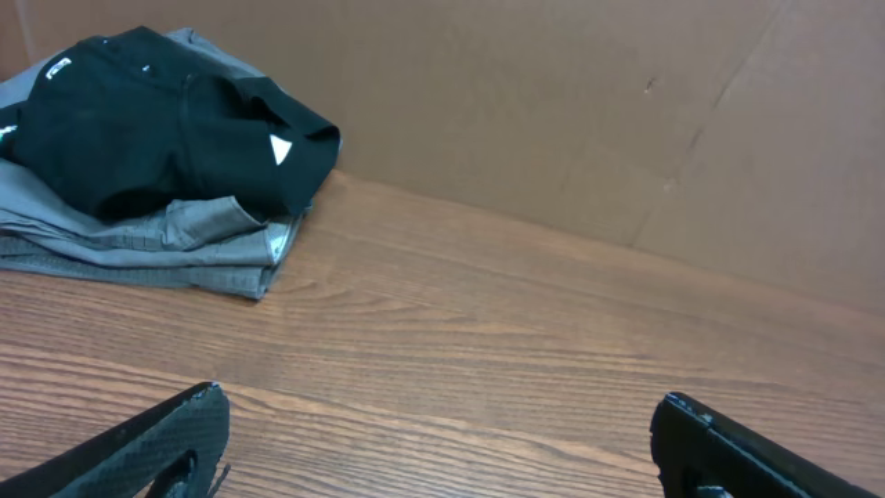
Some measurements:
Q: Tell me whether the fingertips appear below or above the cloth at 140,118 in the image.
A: The fingertips appear below the cloth at 140,118 in the image.
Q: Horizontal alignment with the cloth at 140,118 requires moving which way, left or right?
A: The answer is left.
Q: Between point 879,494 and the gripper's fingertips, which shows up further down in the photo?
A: In the photo, point 879,494 appears further down.
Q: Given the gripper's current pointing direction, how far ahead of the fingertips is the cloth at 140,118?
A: 0.275 meters from the fingertips.
